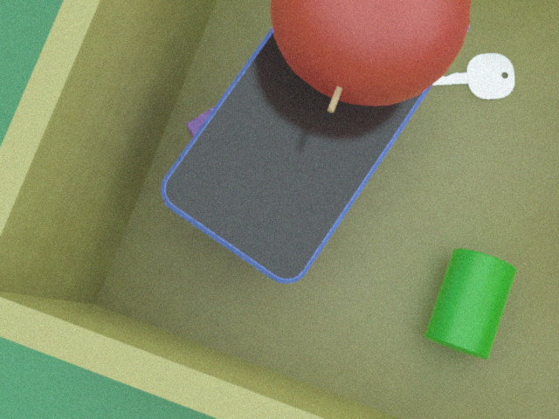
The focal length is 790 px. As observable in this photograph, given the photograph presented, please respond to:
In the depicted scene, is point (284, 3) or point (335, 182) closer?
point (284, 3)

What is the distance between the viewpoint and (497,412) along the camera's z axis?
409mm

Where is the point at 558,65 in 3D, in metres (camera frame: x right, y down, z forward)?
(0.153, -0.079, 0.437)

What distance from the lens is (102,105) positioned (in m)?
0.31

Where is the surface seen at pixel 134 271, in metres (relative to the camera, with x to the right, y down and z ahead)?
(-0.077, 0.032, 0.418)

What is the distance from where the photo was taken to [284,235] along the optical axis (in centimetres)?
34.3

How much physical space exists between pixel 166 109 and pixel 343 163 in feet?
0.37

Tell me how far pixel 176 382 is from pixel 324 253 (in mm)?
185

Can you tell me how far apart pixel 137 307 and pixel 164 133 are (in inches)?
3.70

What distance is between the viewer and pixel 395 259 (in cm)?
42.0

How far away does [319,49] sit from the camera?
0.29 m

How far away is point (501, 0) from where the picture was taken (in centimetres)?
44.2

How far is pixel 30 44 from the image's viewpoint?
44.1 centimetres

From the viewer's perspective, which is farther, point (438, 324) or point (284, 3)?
point (438, 324)

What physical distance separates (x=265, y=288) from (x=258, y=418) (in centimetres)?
17.4

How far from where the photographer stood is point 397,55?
286 millimetres
